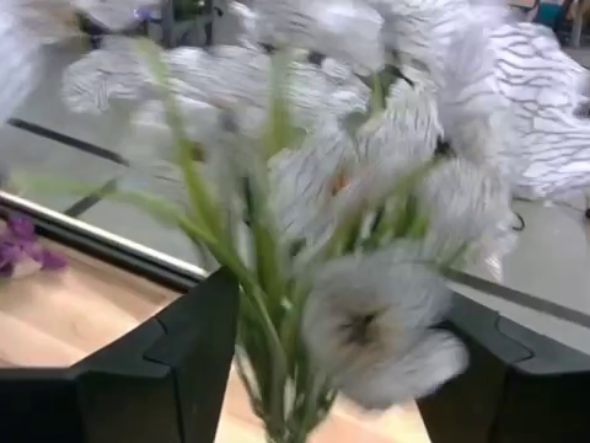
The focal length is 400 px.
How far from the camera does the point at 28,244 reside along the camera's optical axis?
443 millimetres

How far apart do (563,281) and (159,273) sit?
1.92 metres

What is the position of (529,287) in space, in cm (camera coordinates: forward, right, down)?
(173.5, 100.8, 28.3)

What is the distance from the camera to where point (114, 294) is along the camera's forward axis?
41.7 centimetres

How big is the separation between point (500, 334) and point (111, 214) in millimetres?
1894

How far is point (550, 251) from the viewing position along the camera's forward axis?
75.87 inches

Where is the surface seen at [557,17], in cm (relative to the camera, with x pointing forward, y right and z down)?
(260.6, 171.0, -132.6)

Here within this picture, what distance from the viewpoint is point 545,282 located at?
5.802 ft

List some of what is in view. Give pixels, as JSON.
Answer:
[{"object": "pale white-blue flower sprig", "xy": [385, 246]}]

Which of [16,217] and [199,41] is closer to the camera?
[16,217]

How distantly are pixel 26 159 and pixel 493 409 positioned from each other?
2.42m

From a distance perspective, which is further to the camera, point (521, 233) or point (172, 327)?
point (521, 233)

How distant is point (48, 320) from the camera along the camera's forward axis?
0.39 meters

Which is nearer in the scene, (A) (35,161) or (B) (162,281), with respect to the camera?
(B) (162,281)

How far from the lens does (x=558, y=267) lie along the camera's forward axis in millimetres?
1844

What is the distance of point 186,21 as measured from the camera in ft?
10.71

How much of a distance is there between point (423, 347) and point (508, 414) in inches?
0.63

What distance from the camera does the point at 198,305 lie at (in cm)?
7.9
